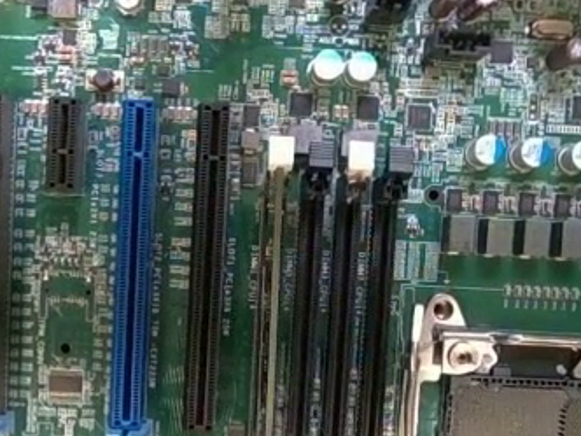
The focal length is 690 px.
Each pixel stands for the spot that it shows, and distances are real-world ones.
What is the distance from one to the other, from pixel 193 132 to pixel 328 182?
41 mm

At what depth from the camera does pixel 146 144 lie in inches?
7.23

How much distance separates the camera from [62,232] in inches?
7.46

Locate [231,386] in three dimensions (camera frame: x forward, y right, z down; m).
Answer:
(0.192, -0.017, 0.048)

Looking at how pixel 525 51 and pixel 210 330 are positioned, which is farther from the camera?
pixel 525 51

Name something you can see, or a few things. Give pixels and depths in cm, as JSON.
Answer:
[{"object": "blue socket", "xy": [133, 277], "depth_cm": 18.4}]

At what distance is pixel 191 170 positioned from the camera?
0.640 feet

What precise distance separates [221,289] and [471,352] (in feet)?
0.23

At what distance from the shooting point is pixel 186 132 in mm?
195

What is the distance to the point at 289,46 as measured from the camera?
20.0 cm

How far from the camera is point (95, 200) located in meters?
0.19

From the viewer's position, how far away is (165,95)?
0.638ft

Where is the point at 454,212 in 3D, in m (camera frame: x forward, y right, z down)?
(0.202, 0.045, -0.001)

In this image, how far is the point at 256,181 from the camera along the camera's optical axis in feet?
0.64

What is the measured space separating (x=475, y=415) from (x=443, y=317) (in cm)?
3.0

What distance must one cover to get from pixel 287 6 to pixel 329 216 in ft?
0.20
